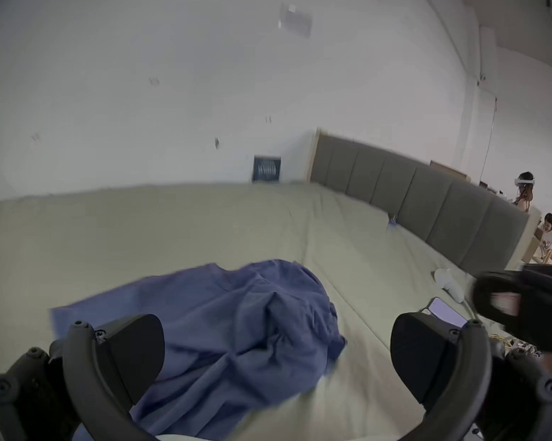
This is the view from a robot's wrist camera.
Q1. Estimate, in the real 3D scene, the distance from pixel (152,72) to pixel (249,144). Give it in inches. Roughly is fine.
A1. 26 in

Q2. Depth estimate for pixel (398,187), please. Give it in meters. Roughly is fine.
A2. 0.76 m

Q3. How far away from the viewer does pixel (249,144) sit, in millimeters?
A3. 1070 mm

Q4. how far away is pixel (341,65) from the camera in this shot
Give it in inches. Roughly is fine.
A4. 42 in

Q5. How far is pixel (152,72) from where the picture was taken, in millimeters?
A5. 643 mm

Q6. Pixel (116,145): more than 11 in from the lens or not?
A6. yep

